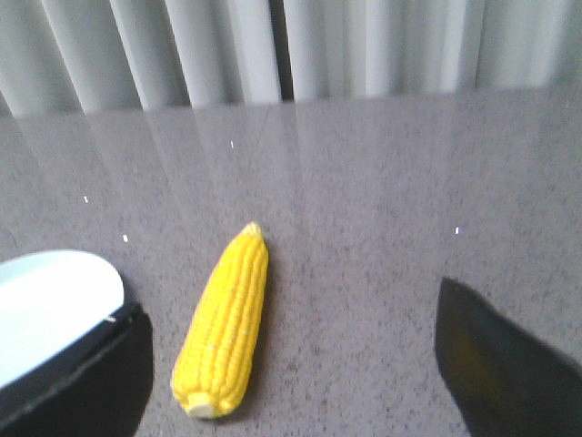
Measured side to side, is the corn near x=211, y=373 larger than 2 centimetres?
yes
